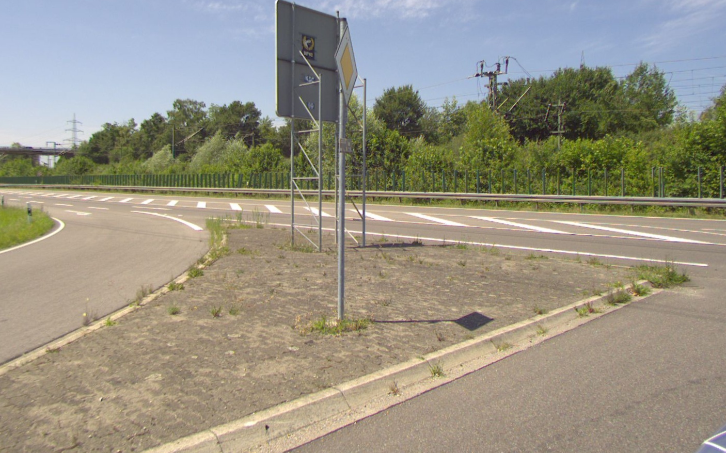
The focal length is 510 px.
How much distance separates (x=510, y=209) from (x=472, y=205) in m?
2.45

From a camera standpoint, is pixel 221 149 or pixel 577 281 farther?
pixel 221 149

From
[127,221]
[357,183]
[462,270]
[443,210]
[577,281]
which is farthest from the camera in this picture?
[357,183]

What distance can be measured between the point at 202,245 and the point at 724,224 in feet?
54.5

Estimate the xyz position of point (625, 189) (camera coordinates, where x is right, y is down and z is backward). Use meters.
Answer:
(12.14, -1.75, -25.35)

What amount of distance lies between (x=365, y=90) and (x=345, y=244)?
3522 millimetres

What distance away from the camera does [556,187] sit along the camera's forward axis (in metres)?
27.5

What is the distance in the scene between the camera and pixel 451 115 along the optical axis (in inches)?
2776

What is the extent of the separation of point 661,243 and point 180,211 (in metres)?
20.9

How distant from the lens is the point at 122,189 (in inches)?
2095

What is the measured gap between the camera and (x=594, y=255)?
35.0 ft

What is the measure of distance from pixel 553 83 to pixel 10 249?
185 feet

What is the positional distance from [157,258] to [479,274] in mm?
6325

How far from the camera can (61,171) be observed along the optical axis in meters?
70.0

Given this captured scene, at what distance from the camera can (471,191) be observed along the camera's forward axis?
97.5 ft

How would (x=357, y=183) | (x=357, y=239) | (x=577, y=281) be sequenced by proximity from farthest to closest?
(x=357, y=183) → (x=357, y=239) → (x=577, y=281)

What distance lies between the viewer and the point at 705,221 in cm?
1880

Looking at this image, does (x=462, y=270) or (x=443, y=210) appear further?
(x=443, y=210)

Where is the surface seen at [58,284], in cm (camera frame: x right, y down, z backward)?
(-467, 87, -749)

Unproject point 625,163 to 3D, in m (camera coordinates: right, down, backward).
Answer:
(12.63, -2.98, -26.24)

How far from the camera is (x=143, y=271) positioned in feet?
28.2

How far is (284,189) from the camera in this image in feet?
119

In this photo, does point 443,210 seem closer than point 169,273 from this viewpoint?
No
